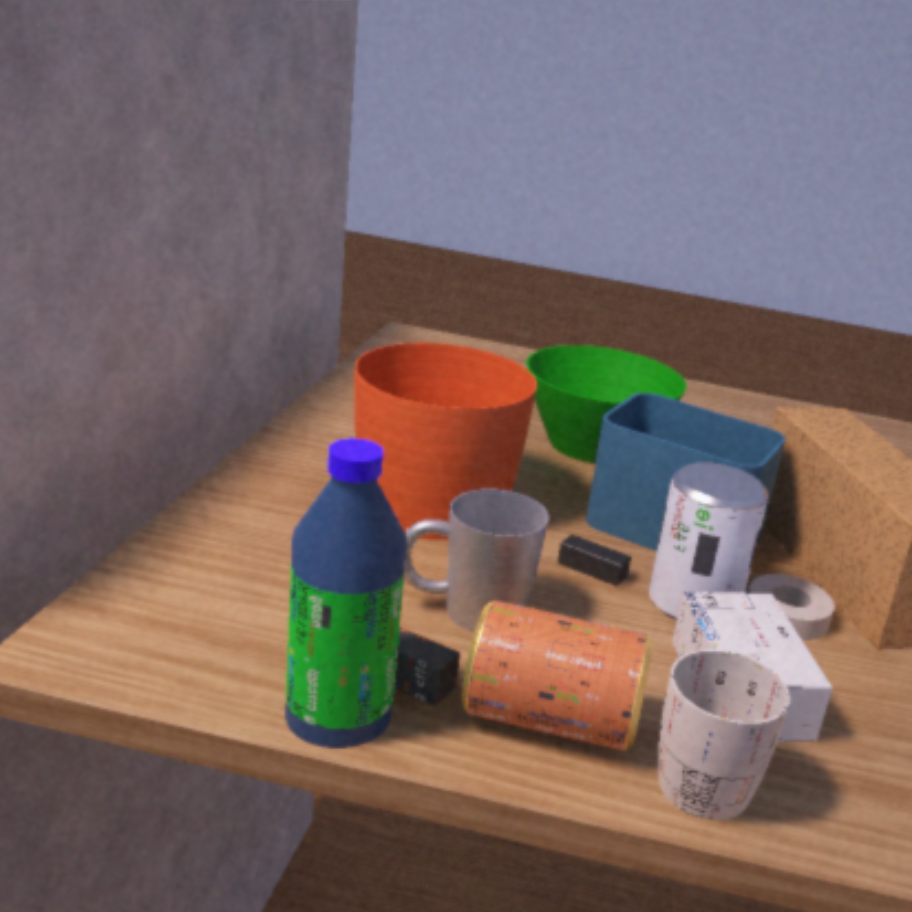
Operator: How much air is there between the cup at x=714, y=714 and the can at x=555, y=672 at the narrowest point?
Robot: Approx. 1.3 centimeters
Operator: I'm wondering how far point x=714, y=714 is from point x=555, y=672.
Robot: Approx. 11.0 centimeters
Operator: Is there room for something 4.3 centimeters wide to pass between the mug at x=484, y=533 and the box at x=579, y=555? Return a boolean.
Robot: True
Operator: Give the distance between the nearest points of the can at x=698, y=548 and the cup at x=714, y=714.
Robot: Approx. 14.5 centimeters
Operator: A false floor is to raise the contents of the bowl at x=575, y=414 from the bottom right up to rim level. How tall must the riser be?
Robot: Approx. 7.6 centimeters
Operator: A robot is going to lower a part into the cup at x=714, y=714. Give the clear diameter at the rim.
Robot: Approx. 6.8 centimeters
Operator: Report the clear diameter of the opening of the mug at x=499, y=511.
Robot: Approx. 6.9 centimeters
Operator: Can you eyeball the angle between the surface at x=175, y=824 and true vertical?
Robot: Approx. 0 degrees
